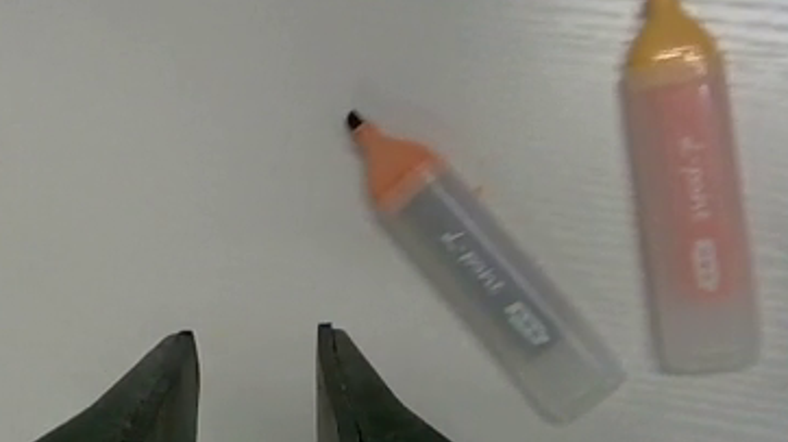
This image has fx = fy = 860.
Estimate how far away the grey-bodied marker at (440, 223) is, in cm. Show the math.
True span ~ 10.5 cm
Edge pixels: (349, 114), (594, 406)
Span in pixels = sqrt((594 - 349)**2 + (406 - 114)**2) = 381 px
Distance from the camera = focal length * true span / span in pixels = 860 * 10.5 / 381 = 23.7 cm
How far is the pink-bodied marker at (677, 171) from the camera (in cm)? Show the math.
True span ~ 2.5 cm
Edge pixels: (631, 178), (736, 163)
Span in pixels = sqrt((736 - 631)**2 + (178 - 163)**2) = 106 px
Distance from the camera = focal length * true span / span in pixels = 860 * 2.5 / 106 = 20.3 cm
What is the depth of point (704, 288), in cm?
21.4
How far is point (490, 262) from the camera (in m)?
0.231
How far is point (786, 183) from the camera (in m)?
0.218
